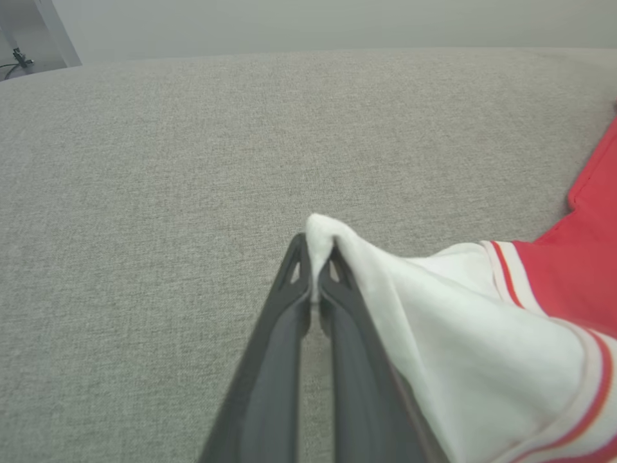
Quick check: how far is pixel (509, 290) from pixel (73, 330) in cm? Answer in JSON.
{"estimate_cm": 20.0}
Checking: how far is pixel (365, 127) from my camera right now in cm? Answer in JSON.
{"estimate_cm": 23.0}
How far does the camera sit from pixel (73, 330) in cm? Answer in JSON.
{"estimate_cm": 13.6}
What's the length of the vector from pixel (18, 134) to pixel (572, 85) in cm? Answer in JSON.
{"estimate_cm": 49.0}
